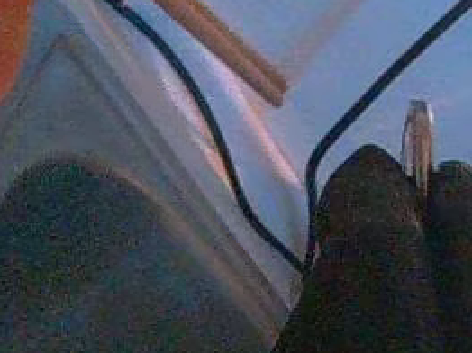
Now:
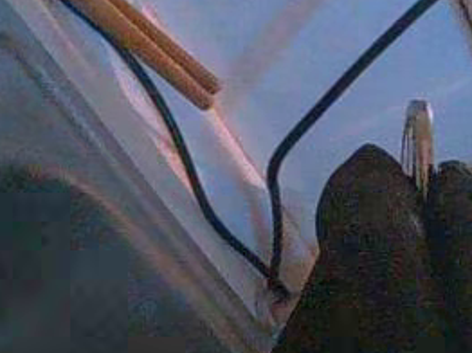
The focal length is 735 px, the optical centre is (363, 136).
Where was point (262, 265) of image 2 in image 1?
[296, 260]
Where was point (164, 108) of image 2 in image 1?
[207, 109]
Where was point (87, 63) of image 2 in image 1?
[137, 64]
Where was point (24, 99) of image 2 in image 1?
[84, 98]
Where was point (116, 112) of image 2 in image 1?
[163, 110]
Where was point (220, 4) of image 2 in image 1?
[262, 7]
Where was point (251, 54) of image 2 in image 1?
[290, 56]
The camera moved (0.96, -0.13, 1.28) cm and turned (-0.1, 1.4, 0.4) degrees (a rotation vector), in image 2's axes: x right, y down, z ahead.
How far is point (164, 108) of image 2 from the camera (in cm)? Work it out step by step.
Same point in image 1: (207, 109)
Lens distortion: small
Without the rotation = (207, 109) rotated by (0.1, -1.4, -0.4) degrees = (188, 109)
Shift in x = 188 - 164 = 24 px
Pixels from centre = 188 - 363 = -175 px
Depth = (focal length * move right - pixels from centre * move ahead) / shift = (735 * 0.96 - (-175) * 1.28) / 24 = (705.6 - (-224)) / 24 = 929.6 / 24 = 38.7 cm
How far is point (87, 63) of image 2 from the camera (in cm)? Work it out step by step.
Same point in image 1: (137, 64)
Lens distortion: small
Without the rotation = (137, 64) rotated by (0.1, -1.4, -0.4) degrees = (117, 64)
Shift in x = 117 - 87 = 30 px
Pixels from centre = 117 - 363 = -246 px
Depth = (focal length * move right - pixels from centre * move ahead) / shift = (735 * 0.96 - (-246) * 1.28) / 30 = (705.6 - (-314.88)) / 30 = 1020.48 / 30 = 34.0 cm
